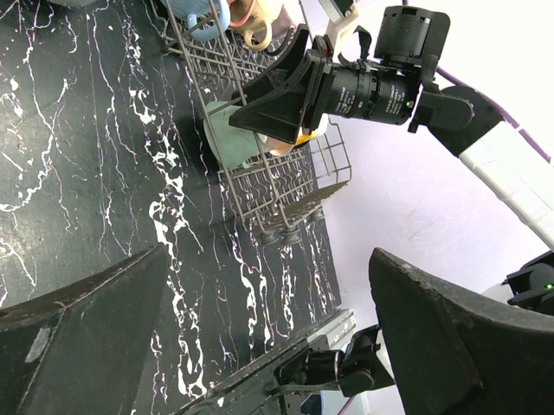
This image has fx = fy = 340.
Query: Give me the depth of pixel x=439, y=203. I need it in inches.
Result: Around 29.3 inches.
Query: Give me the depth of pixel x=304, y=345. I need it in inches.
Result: Around 23.0 inches.
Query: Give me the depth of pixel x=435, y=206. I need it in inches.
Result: Around 29.4 inches.
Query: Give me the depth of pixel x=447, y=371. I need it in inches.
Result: Around 3.2 inches.
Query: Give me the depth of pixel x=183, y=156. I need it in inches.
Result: Around 16.9 inches.
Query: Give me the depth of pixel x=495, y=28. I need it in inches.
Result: Around 28.3 inches.
